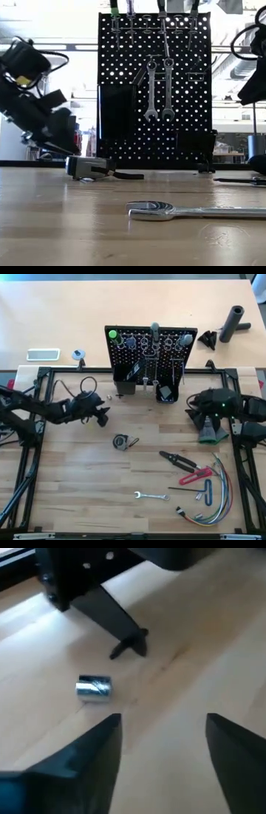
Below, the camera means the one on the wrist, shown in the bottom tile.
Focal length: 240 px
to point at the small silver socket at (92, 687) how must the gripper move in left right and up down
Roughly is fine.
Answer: Left: 4 cm; up: 0 cm
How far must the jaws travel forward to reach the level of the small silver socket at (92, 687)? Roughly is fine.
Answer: ~4 cm
